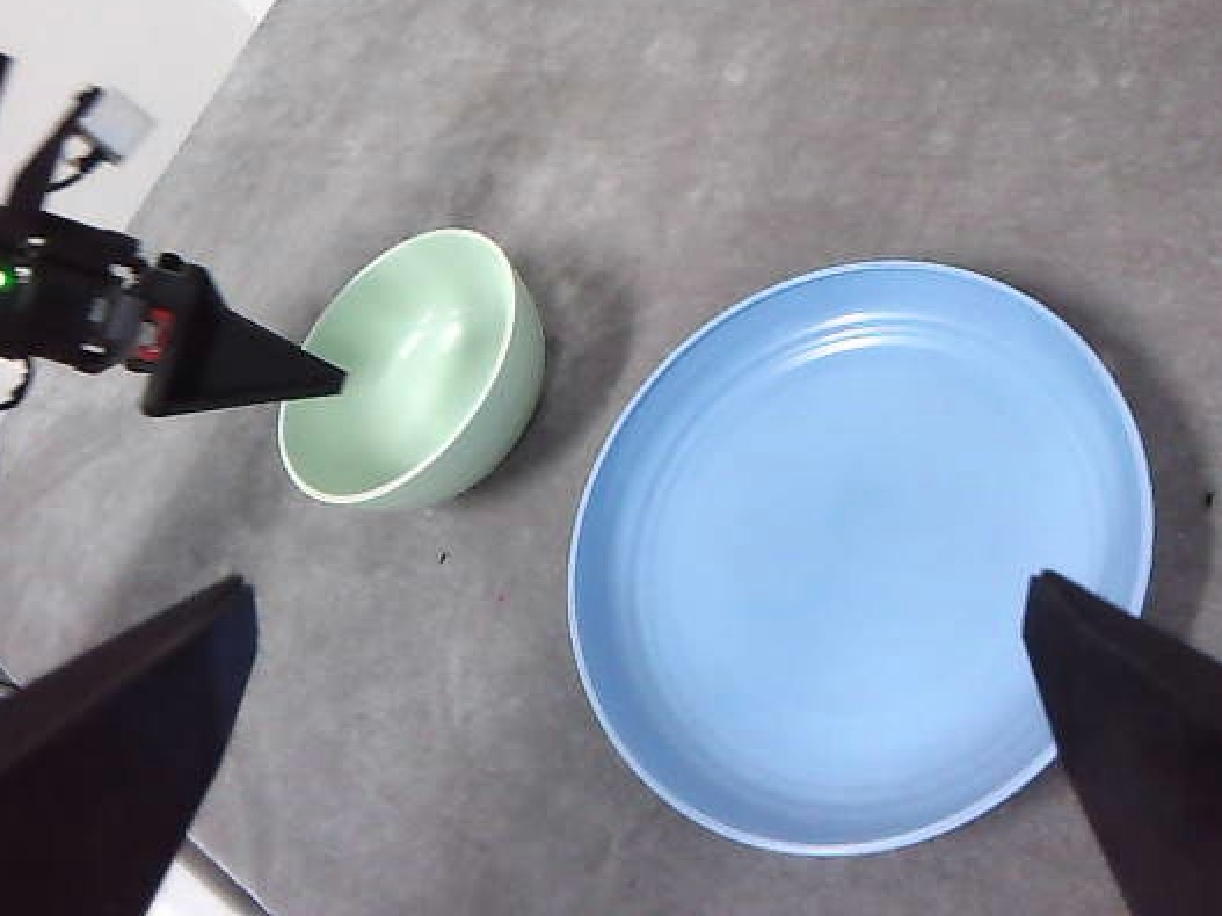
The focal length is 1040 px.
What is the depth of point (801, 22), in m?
0.51
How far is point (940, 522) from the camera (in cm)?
34.2
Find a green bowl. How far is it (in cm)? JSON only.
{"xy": [418, 372], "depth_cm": 53.2}
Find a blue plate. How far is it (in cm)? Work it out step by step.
Position in the image: (868, 557)
Edges: (695, 822), (1015, 289)
Apparent span = sqrt((1015 - 695)^2 + (822 - 289)^2) = 622 px
True span ≈ 19.5 cm
Depth = focal length * true span / apparent span = 1040 * 19.5 / 622 = 32.6 cm
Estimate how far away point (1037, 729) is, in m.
0.29
